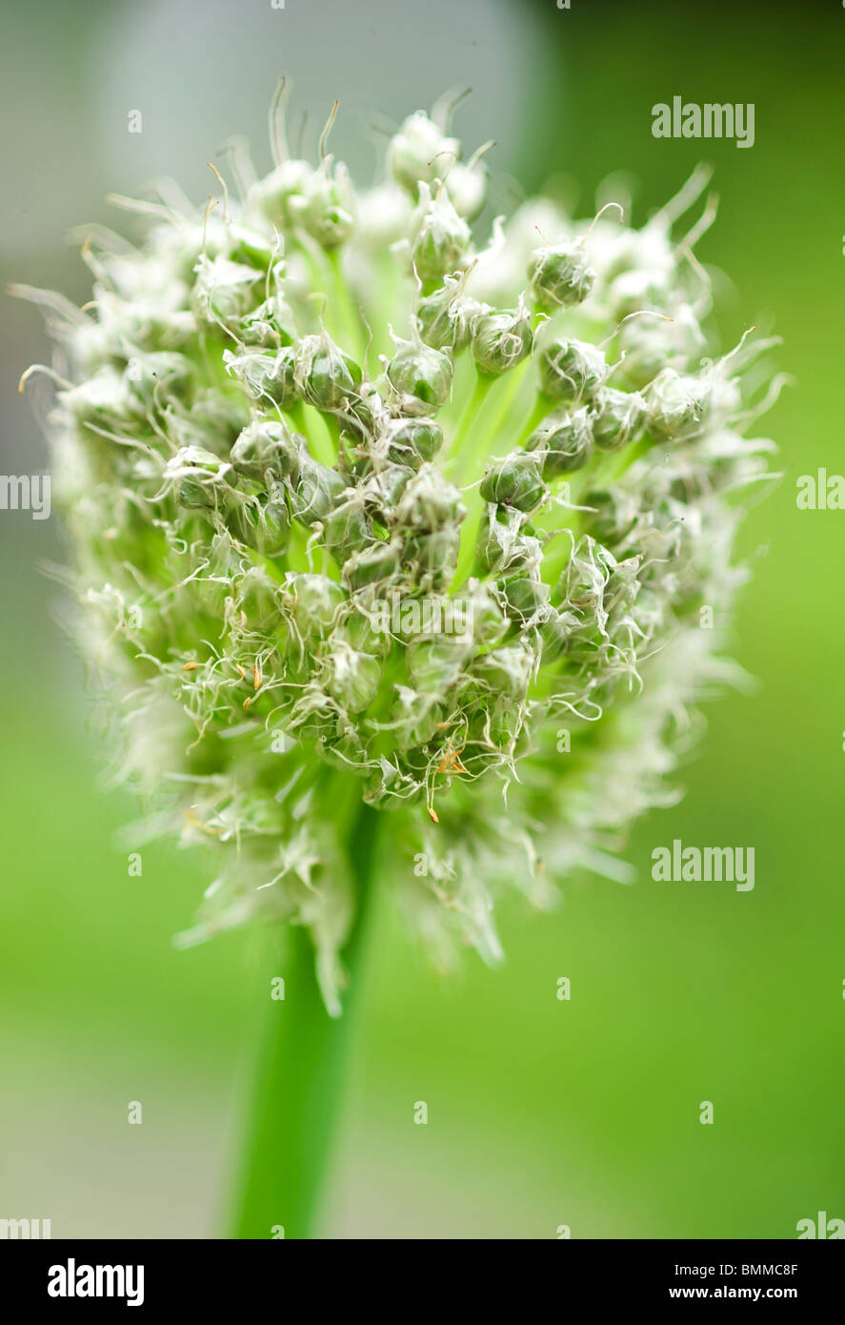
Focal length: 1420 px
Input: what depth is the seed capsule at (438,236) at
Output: The distance from the camera to the seed capsule at (438,236) comes out to 9.8 cm.
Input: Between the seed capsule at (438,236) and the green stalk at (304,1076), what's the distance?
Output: A string stretched from the seed capsule at (438,236) to the green stalk at (304,1076) would measure 6.4 cm.
